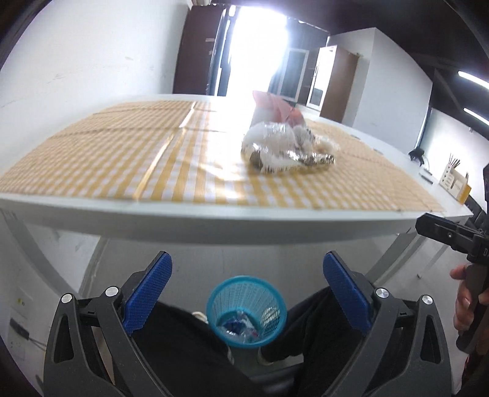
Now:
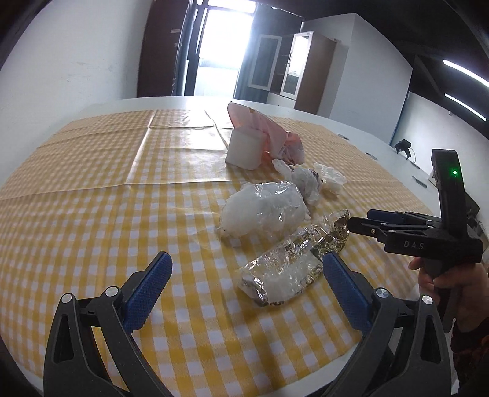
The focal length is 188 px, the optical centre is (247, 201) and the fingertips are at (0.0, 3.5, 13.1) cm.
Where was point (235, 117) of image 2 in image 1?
[257, 98]
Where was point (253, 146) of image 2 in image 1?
[269, 116]
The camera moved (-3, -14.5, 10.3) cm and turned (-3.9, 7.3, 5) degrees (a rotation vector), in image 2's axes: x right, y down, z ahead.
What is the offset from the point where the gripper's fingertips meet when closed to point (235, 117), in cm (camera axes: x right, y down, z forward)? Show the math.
In image 1: (257, 98)
Lens distortion: too large to triangulate
Depth by eye ~ 31.9 cm
Right of the camera ~ -2.1 cm
Down from the camera ~ -15.4 cm
From the fingertips = (right, down, depth) - fingertips = (-2.1, -15.4, 31.9) - (0.0, 3.5, 13.1) = (-2.1, -18.9, 18.8) cm
Would the fingertips close on that exact spot? no
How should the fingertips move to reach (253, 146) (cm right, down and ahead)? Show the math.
In image 1: (269, 116)
Lens distortion: too large to triangulate
Depth by eye ~ 30.9 cm
Right of the camera ~ 1.1 cm
Down from the camera ~ -9.4 cm
From the fingertips = (right, down, depth) - fingertips = (1.1, -9.4, 30.9) - (0.0, 3.5, 13.1) = (1.1, -12.9, 17.8) cm
Would the fingertips close on that exact spot? no
